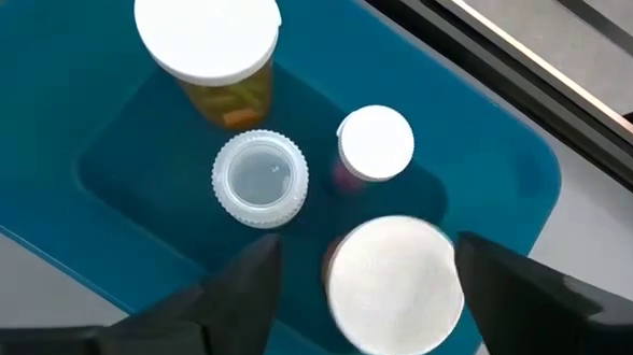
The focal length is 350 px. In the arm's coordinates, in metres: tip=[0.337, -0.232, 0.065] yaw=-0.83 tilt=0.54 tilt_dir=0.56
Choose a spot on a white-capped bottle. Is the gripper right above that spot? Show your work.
White-capped bottle: at (393, 285)
Spot straight below the gripper: (372, 250)
Offset right in the image: about 0.006 m
Offset up in the image: about -0.011 m
Image right, in the arm's axes = (cos(yaw), sin(yaw)) = (cos(-0.83), sin(-0.83)) = (0.675, -0.738)
Image up, in the arm's axes = (-sin(yaw), cos(yaw)) = (0.738, 0.675)
Move = offset right * image right + offset up * image up = 0.006 * (0.675, -0.738) + (-0.011) * (0.738, 0.675) = (-0.004, -0.012) m
Target = tip + move = (0.337, -0.232) + (-0.004, -0.012) = (0.333, -0.244) m
Distance to move = sqrt((-0.004)^2 + (-0.012)^2) = 0.013 m
Lined up (within 0.02 m)? 0.013 < 0.02, so yes
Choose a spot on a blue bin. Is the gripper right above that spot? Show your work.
Blue bin: at (506, 184)
Spot straight below the gripper: (372, 250)
Offset right in the image: about 0.058 m
Offset up in the image: about 0.027 m
Image right, in the arm's axes = (cos(yaw), sin(yaw)) = (cos(-0.83), sin(-0.83)) = (0.675, -0.738)
Image up, in the arm's axes = (-sin(yaw), cos(yaw)) = (0.738, 0.675)
Move = offset right * image right + offset up * image up = 0.058 * (0.675, -0.738) + 0.027 * (0.738, 0.675) = (0.059, -0.025) m
Target = tip + move = (0.337, -0.232) + (0.059, -0.025) = (0.396, -0.257) m
Distance to move = sqrt(0.059^2 + (-0.025)^2) = 0.064 m
Lined up (within 0.02 m)? 0.064 >= 0.02, so no
